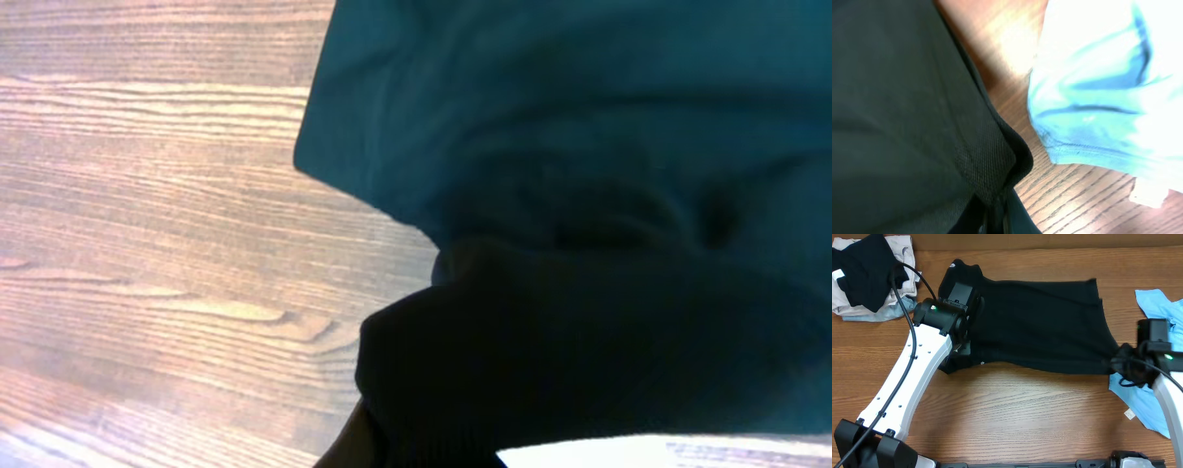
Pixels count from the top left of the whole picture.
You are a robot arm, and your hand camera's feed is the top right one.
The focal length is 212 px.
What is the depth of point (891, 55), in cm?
19.1
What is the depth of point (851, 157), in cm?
22.6
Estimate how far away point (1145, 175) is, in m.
0.200
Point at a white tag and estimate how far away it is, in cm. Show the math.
Location: (1149, 191)
Edge pixels: (1145, 205), (1152, 182)
Size in pixels = √((1152 − 1145)² + (205 − 182)²) = 24 px
Physical size ≈ 2.4 cm
Distance from the camera = focal length × physical size / size in pixels = 212 × 2.4 / 24 = 21.2 cm
